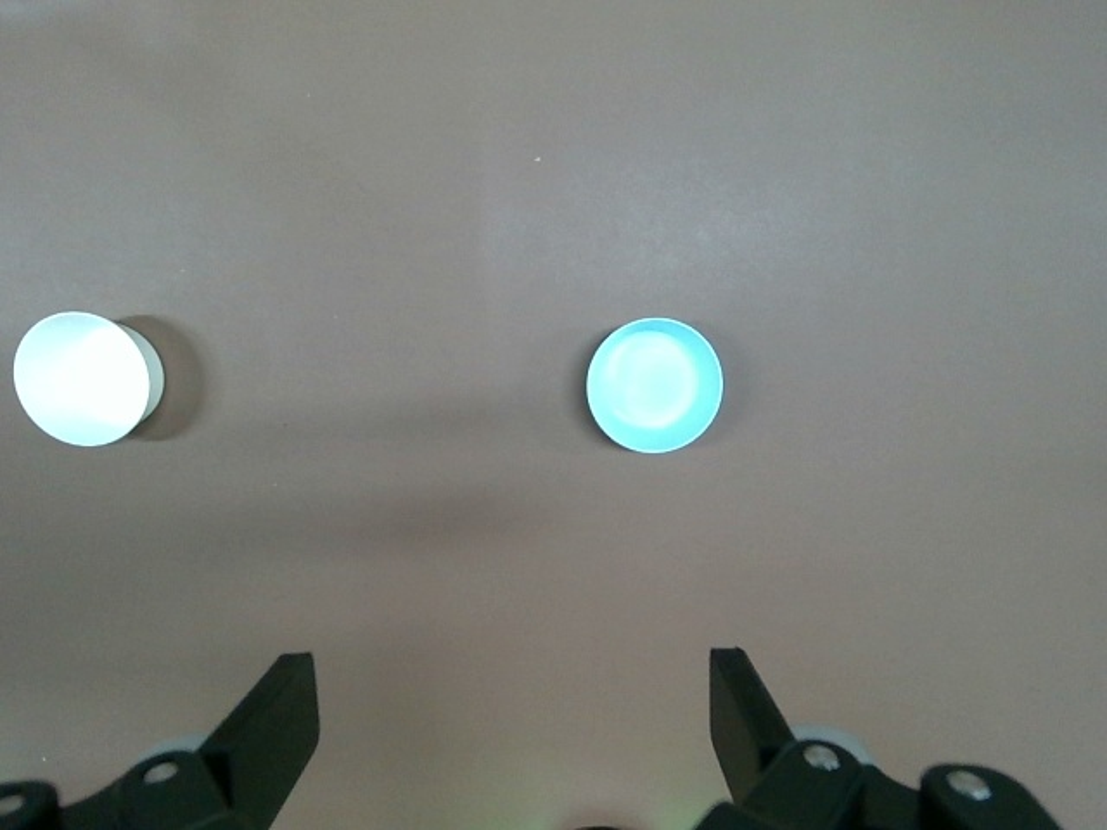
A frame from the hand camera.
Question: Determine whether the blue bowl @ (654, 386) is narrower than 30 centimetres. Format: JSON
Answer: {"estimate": true}

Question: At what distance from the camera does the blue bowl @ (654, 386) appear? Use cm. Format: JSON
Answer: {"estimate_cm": 63.1}

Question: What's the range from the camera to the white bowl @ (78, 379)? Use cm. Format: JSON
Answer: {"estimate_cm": 59.7}

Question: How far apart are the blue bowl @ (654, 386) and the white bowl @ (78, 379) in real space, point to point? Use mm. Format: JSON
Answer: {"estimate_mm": 524}

